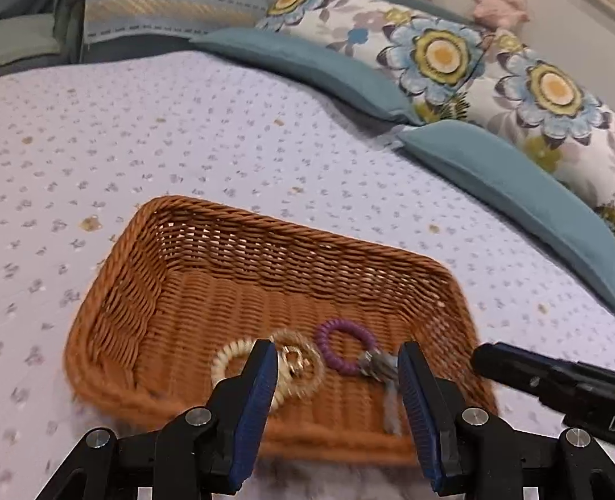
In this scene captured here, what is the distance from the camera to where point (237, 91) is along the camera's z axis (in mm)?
657

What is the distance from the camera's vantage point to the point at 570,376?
4.47 inches

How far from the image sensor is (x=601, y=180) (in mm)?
635

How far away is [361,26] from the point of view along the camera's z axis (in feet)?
2.795

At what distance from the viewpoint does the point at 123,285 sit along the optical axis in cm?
21.8

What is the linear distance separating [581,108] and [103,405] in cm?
105.4

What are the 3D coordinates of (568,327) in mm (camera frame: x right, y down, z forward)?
(424, 127, 450)

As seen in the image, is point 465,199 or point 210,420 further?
point 465,199

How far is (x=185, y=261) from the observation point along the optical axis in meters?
0.299

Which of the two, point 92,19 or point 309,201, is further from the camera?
point 92,19

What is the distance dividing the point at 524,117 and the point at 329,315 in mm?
774

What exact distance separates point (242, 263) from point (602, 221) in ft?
2.609

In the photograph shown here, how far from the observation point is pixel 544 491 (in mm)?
55

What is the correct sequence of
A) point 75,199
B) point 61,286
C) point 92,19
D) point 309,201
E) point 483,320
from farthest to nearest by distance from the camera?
point 92,19 > point 309,201 > point 483,320 > point 75,199 > point 61,286

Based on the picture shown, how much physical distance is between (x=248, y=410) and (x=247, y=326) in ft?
0.618

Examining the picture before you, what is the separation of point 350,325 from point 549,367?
0.171 m

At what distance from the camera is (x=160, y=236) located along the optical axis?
278 millimetres

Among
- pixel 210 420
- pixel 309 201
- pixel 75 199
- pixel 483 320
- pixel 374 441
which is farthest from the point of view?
pixel 309 201

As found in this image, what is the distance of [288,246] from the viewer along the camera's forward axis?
305mm

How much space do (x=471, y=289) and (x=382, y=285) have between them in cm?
20.9

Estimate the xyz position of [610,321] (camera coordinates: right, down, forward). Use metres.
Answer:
(0.596, 0.141, 0.495)

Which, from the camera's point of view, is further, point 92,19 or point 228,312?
point 92,19

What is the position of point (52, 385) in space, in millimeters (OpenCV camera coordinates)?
(-177, 90, 180)
